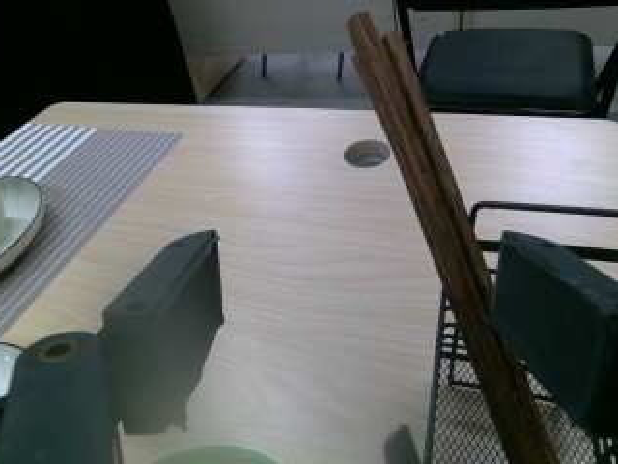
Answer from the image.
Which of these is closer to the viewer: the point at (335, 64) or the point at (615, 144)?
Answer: The point at (615, 144).
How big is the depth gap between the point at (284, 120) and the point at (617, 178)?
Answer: 16.5 cm.
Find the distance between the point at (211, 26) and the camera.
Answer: 170.4 cm.
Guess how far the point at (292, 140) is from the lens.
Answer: 49.2 cm.
